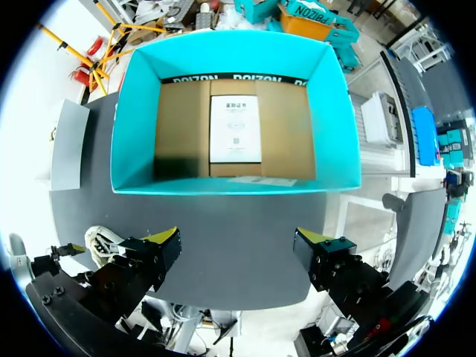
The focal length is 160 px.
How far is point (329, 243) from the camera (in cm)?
7.7
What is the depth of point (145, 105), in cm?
27.9
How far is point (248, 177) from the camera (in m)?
0.331
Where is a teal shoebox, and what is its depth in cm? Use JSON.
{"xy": [201, 56], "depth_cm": 25.5}
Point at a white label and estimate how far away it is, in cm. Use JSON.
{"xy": [235, 134], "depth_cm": 34.8}
